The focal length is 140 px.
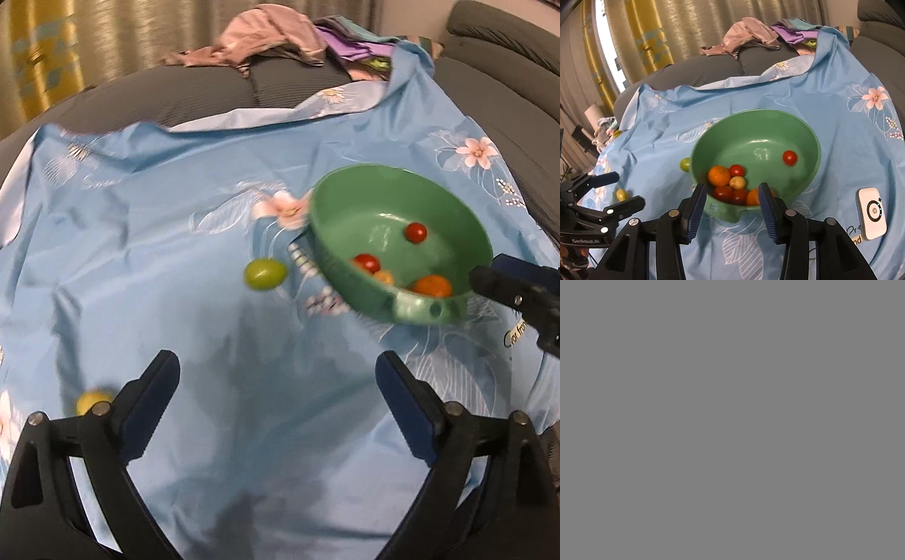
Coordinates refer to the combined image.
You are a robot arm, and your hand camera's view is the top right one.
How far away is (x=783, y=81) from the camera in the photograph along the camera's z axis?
513mm

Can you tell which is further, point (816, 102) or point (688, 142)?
point (816, 102)

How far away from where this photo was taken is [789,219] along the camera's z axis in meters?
0.07

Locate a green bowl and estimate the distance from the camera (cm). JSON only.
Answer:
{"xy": [757, 130], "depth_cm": 29.6}

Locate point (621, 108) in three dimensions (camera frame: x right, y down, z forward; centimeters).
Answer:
(-62.6, -19.2, 60.5)

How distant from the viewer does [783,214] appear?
7.2 cm

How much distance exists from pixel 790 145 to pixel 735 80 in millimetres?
404

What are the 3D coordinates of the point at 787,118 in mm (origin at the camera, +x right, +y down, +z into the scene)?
(103, -41, 250)

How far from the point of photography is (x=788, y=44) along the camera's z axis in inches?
20.37

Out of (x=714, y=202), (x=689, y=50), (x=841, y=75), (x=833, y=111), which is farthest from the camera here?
(x=689, y=50)

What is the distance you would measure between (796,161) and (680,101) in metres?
0.53

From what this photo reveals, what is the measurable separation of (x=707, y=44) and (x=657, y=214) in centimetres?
106.1

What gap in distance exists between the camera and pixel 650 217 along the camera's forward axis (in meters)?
0.23

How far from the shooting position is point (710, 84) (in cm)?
57.0

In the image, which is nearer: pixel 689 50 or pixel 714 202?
pixel 714 202

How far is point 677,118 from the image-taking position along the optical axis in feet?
1.69

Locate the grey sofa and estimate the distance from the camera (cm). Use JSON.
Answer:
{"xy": [711, 70], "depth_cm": 56.8}

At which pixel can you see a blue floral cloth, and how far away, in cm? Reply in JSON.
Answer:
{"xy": [837, 134], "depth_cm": 28.2}

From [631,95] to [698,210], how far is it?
78.0 centimetres

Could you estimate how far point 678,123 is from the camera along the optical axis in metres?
0.48
